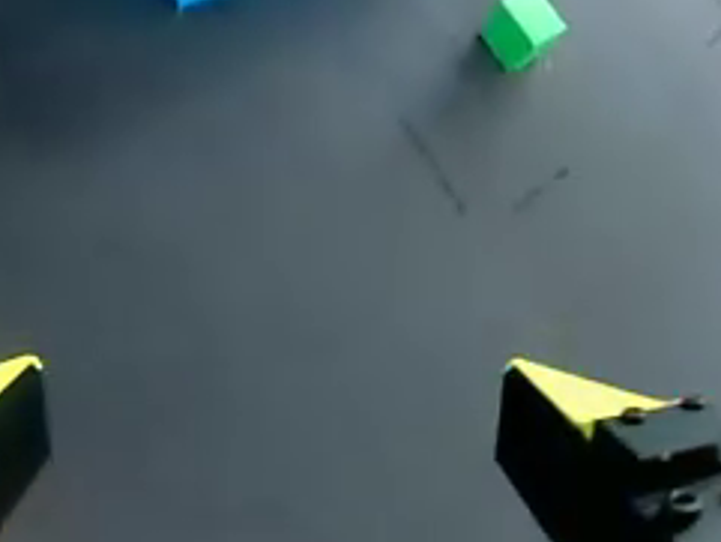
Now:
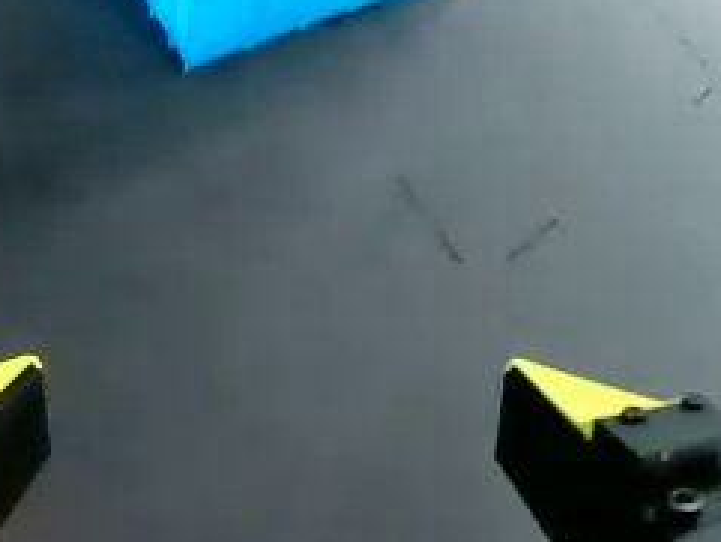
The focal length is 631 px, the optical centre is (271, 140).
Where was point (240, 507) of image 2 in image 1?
[243, 468]
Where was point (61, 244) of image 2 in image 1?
[56, 204]
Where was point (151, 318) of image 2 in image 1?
[150, 280]
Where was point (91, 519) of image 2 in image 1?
[98, 484]
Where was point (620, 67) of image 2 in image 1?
[634, 5]
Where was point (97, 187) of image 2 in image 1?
[91, 142]
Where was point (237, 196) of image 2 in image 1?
[236, 147]
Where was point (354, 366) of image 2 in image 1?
[355, 325]
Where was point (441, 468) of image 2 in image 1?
[439, 427]
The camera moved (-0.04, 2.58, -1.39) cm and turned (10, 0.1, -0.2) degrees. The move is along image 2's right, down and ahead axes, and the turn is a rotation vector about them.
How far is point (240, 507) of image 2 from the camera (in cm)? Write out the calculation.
In image 1: (243, 468)
Lens distortion: too large to triangulate
Depth ~ 21.5 cm
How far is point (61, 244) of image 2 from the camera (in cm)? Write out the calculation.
In image 1: (56, 204)
Lens distortion: too large to triangulate
Depth ~ 26.2 cm
